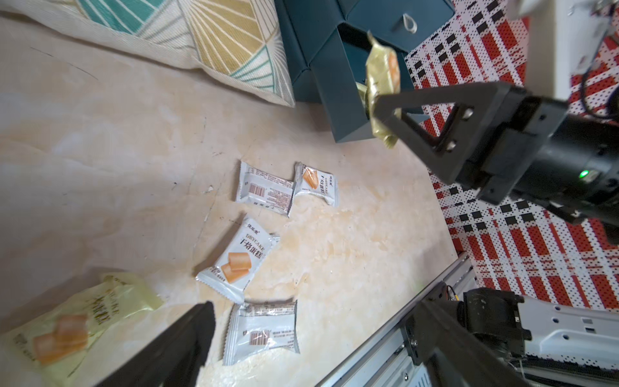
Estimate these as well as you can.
Pointing the fingers straight at the drawer @ [372, 15] calls for a shift of 7 cm right and 15 cm up.
Aligning the claw with the yellow cookie packet @ [54, 340] in the gripper's frame takes 17 cm left and 6 cm down.
Relative to where the jaws point in the wrist view, the white barcode-up packet @ [263, 324] is 13 cm down.
The approach-axis offset between the TCP and the white barcode-up packet @ [263, 324] is 8 cm.
